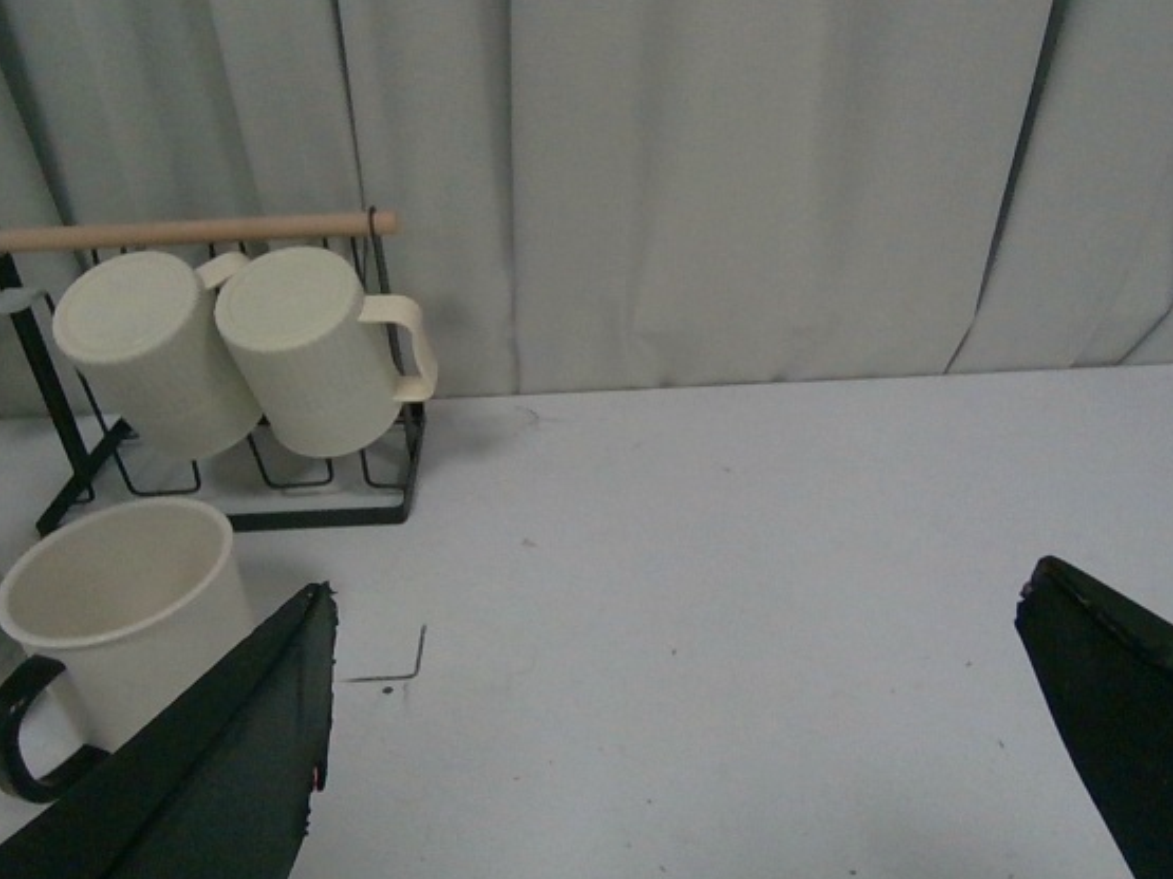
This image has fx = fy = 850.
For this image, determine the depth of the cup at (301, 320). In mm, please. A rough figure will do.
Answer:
~418 millimeters
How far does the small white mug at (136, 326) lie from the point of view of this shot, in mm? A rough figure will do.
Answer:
~414 millimeters
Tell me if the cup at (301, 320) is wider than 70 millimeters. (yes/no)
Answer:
yes
